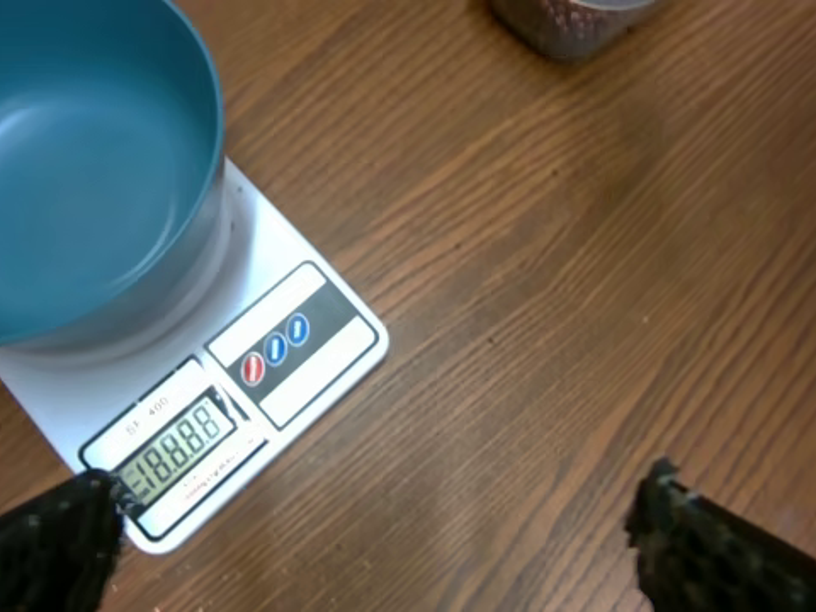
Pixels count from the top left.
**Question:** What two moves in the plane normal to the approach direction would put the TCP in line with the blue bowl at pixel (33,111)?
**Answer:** Left by 17.2 cm; up by 4.1 cm.

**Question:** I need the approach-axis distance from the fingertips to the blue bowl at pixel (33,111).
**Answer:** 21.2 cm.

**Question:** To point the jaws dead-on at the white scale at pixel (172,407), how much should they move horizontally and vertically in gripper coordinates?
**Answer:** Left by 9.9 cm; down by 8.3 cm.

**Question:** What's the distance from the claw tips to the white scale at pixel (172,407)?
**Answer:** 19.0 cm.

